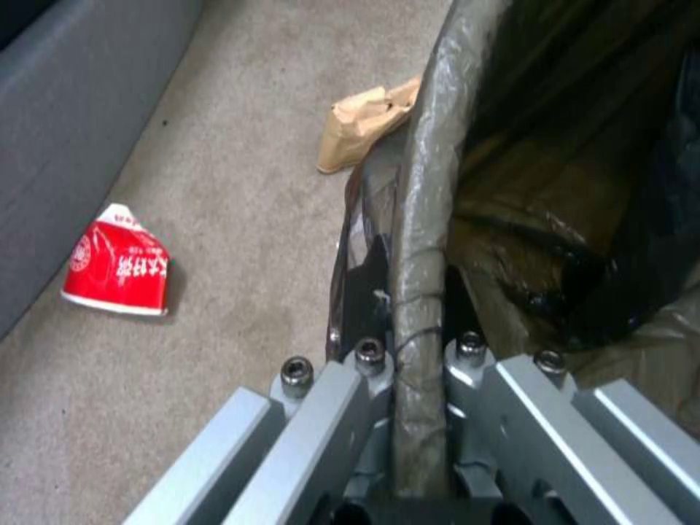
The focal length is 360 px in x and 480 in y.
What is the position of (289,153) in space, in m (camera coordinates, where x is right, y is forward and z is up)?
(-0.101, 0.608, 0.144)

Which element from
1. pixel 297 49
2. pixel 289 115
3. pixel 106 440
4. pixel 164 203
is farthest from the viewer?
pixel 297 49

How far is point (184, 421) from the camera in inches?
15.85

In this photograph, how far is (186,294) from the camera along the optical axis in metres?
0.48

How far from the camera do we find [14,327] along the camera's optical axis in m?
0.47

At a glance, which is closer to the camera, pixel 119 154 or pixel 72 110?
pixel 72 110

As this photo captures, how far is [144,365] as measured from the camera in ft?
1.44

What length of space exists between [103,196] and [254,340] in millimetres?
345

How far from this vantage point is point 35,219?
46.7 centimetres

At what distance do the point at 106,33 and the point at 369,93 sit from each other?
412 mm

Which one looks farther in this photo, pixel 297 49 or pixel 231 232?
pixel 297 49

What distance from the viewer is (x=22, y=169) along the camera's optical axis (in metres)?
0.44

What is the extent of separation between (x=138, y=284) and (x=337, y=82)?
1.487 feet

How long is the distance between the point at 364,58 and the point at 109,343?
1.955ft

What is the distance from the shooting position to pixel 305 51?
0.76 meters

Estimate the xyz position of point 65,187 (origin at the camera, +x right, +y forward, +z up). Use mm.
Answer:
(-406, 501, 83)

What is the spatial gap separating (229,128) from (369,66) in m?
0.29

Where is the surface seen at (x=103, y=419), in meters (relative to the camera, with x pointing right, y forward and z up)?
(-0.286, 0.409, -0.136)

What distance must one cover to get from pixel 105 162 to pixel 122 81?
109mm

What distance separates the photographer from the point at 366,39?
0.77 metres

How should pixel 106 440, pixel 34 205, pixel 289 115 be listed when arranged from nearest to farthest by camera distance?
pixel 106 440 → pixel 34 205 → pixel 289 115

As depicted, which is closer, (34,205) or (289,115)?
(34,205)

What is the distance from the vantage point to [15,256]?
17.82 inches
